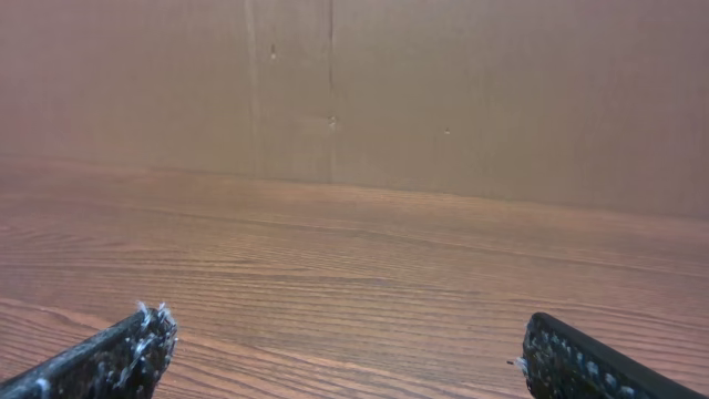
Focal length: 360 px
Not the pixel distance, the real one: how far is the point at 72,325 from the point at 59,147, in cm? 59.5 centimetres
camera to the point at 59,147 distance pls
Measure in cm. 76.0 centimetres
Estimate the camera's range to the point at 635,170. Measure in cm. 55.1 centimetres
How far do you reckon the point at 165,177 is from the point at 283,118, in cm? 25.9 centimetres
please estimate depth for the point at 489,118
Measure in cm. 56.5 centimetres
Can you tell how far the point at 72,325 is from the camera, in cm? 34.1 centimetres
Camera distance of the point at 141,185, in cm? 64.7 centimetres
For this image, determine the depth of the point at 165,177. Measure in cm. 68.2 centimetres
